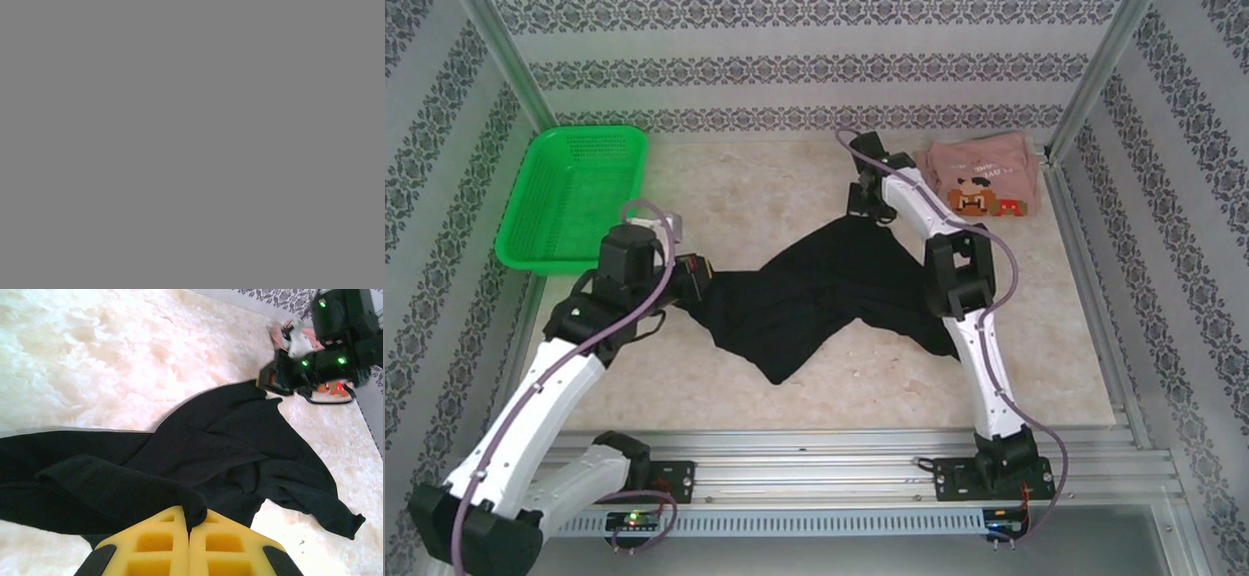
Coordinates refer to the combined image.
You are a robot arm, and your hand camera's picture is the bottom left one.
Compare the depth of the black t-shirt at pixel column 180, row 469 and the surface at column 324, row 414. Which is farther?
The surface at column 324, row 414 is further away.
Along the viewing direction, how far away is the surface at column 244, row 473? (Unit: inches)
14.4 inches from the camera.
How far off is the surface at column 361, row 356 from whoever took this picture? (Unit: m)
Depth: 0.297 metres.
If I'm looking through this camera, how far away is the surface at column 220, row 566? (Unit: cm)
I'd estimate 5.9 centimetres.
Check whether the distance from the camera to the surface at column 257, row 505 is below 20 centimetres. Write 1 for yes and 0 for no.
0
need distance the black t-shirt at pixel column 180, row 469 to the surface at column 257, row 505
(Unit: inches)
I'd say 5.6 inches.
